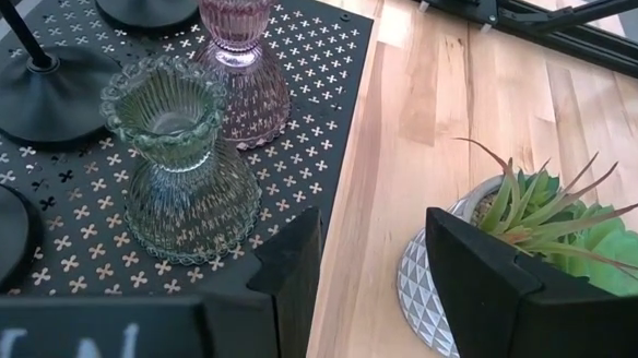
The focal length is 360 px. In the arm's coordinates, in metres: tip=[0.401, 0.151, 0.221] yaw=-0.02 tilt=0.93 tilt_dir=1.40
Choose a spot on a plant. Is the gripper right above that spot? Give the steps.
Plant: at (539, 217)
Spot straight below the gripper: (302, 330)
Error right in the picture ≈ 0.117 m
Error up in the picture ≈ 0.039 m
Picture right, in the arm's axes = (cos(yaw), sin(yaw)) = (cos(-0.02), sin(-0.02)) = (1.000, -0.020)
Picture up, in the arm's axes = (-sin(yaw), cos(yaw)) = (0.020, 1.000)
Move = error right · picture right + error up · picture up = 0.117 · (1.000, -0.020) + 0.039 · (0.020, 1.000) = (0.118, 0.037) m
Target = tip + move = (0.401, 0.151) + (0.118, 0.037) = (0.519, 0.188) m
Distance to move = √(0.118² + 0.037²) = 0.124 m
Lined up (within 0.02 m)? 0.124 ≥ 0.02, so no
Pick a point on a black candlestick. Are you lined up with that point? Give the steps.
Black candlestick: at (48, 84)
Spot straight below the gripper: (302, 330)
Error right in the picture ≈ -0.152 m
Error up in the picture ≈ 0.088 m
Picture right, in the arm's axes = (cos(yaw), sin(yaw)) = (cos(-0.02), sin(-0.02)) = (1.000, -0.020)
Picture up, in the arm's axes = (-sin(yaw), cos(yaw)) = (0.020, 1.000)
Move = error right · picture right + error up · picture up = -0.152 · (1.000, -0.020) + 0.088 · (0.020, 1.000) = (-0.150, 0.091) m
Target = tip + move = (0.401, 0.151) + (-0.150, 0.091) = (0.251, 0.242) m
Distance to move = √((-0.150)² + 0.091²) = 0.175 m
Lined up (within 0.02 m)? 0.175 ≥ 0.02, so no
